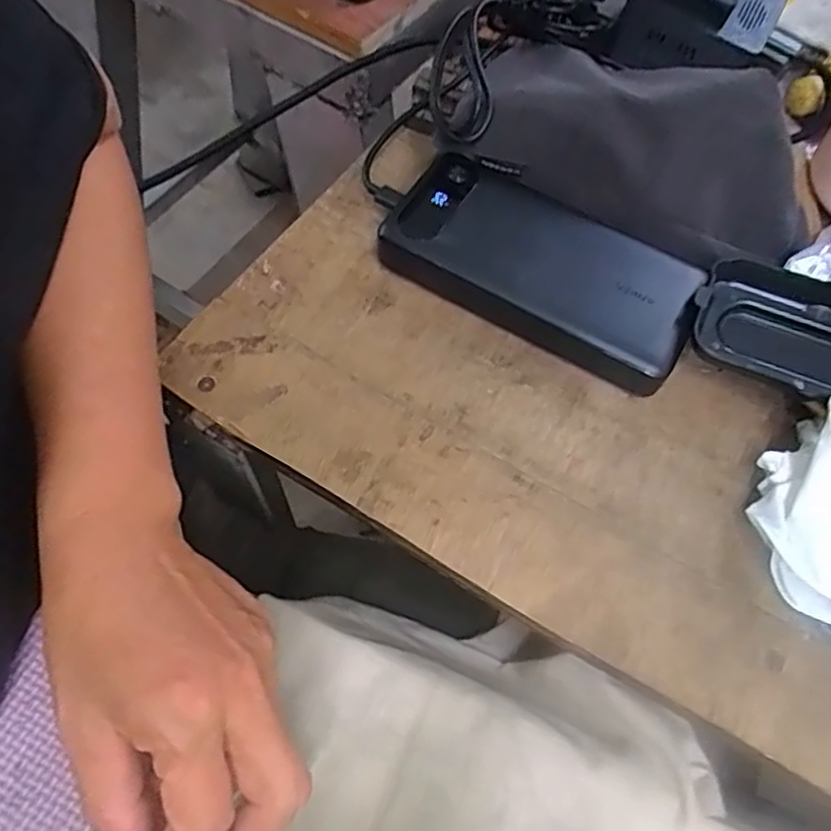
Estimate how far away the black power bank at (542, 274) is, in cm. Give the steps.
Endpoints: (401, 199), (686, 342)
Actual size ≈ 16.1 cm
Size in the image = √((686 − 401)² + (342 − 199)²) = 319 px
Focal length ≈ 670 px
Depth = focal length × actual size / size in the image = 670 × 16.1 / 319 = 33.8 cm
